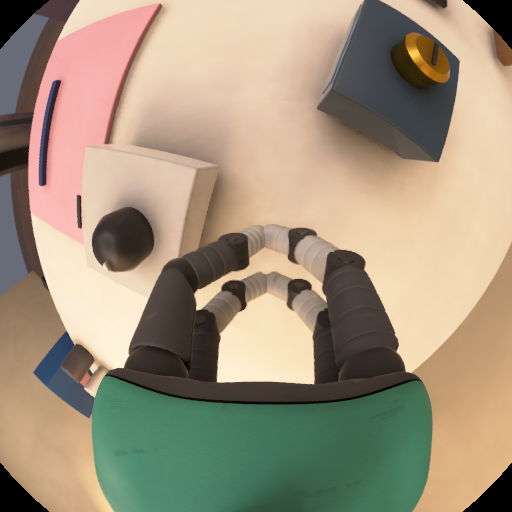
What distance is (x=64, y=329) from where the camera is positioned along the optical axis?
4.342ft

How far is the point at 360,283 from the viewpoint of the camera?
6.2cm

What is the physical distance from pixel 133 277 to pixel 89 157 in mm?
100

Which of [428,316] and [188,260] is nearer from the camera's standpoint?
[188,260]

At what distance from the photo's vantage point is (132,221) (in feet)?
0.33

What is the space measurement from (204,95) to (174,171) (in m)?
0.08

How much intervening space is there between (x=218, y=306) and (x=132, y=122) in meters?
0.18

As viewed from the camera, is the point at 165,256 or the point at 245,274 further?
the point at 245,274

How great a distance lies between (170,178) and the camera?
3.92 inches

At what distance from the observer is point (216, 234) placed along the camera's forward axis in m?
0.17

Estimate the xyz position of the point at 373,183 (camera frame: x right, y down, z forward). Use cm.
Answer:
(9.8, -6.0, 13.7)

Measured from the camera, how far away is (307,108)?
0.12 m

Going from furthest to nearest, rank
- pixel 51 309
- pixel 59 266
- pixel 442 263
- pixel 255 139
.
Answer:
pixel 51 309 > pixel 59 266 > pixel 442 263 > pixel 255 139

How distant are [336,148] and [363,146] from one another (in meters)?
0.02

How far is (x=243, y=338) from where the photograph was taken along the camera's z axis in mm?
234

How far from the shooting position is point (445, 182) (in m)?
0.12

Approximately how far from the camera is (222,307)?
11.1 cm

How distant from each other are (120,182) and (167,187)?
3.8 cm

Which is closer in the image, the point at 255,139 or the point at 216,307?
the point at 216,307

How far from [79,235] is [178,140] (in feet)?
0.60

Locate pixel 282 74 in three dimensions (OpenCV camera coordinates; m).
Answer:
(0.020, -0.139, 0.106)

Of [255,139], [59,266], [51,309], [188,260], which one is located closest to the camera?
[188,260]

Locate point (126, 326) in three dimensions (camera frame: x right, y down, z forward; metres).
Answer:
(-0.212, 0.116, 0.263)
